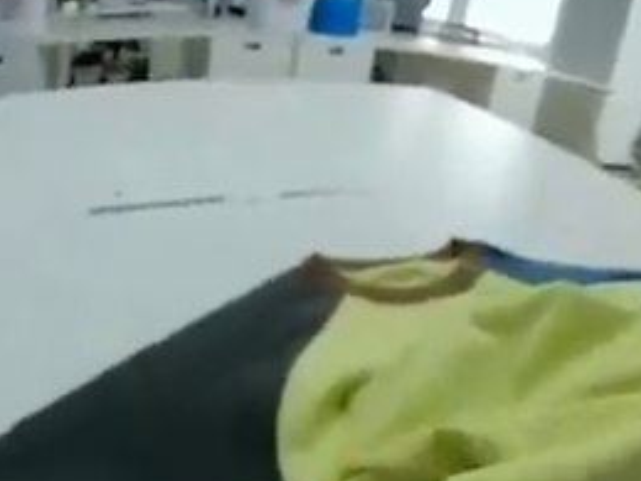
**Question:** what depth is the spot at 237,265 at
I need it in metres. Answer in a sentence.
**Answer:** In this image, the depth of the spot at 237,265 is roughly 0.370 m.

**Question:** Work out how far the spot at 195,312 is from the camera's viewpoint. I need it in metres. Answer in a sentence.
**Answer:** The distance between the lens and the spot at 195,312 is 0.314 m.

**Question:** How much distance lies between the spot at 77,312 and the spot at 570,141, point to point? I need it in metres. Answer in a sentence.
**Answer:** The vector from the spot at 77,312 to the spot at 570,141 has a length of 4.082 m.

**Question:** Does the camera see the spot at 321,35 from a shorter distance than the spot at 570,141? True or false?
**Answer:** True.

